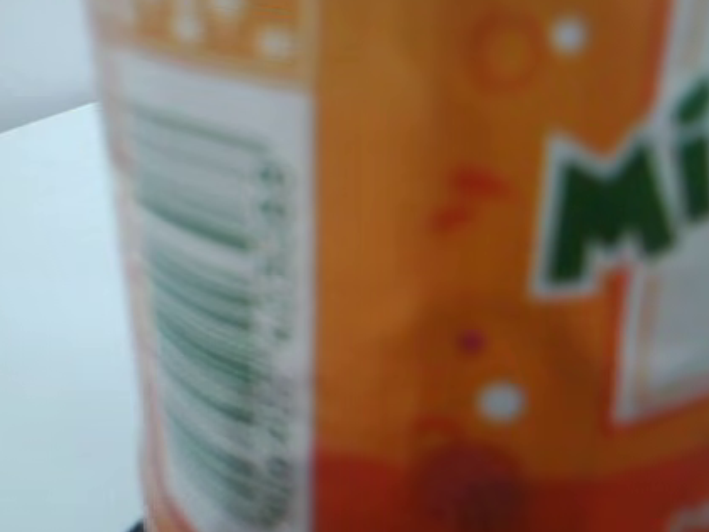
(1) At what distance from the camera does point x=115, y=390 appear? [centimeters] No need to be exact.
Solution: The depth is 28 cm.
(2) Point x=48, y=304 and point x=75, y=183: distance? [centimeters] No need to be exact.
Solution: Around 11 cm, point to point.
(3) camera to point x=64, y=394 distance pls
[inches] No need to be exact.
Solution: 11 in or so.
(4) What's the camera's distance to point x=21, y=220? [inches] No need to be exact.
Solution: Depth: 15 in.
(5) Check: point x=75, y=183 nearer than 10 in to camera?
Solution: Nope.
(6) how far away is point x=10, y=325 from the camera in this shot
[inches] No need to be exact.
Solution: Roughly 12 in from the viewpoint.
